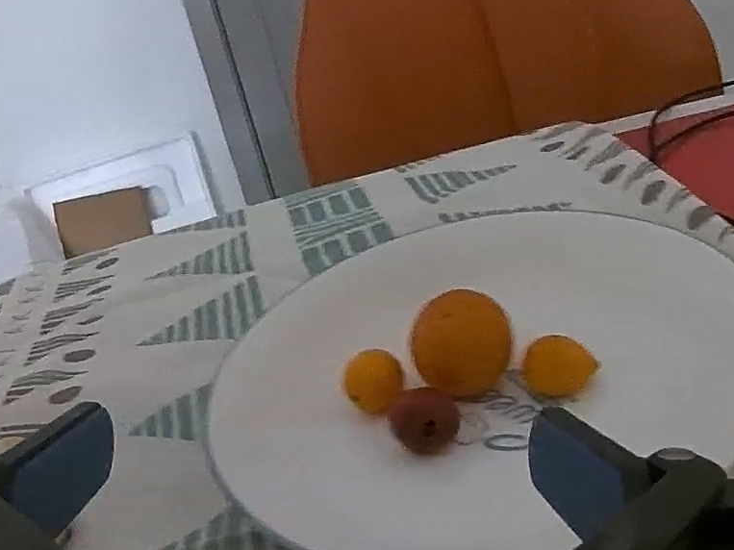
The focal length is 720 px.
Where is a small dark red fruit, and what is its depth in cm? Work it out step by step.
Pixel: (427, 419)
Endpoints: (398, 399), (452, 441)
Apparent size = sqrt((452 - 398)^2 + (441 - 399)^2) = 68 px
Real size: about 2.4 cm
Depth = focal length * real size / apparent size = 720 * 2.4 / 68 = 25.4 cm
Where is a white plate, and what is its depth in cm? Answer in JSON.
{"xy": [678, 328], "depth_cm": 24.6}
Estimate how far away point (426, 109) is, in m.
0.743
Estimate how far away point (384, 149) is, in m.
0.720
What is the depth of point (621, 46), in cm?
72.7
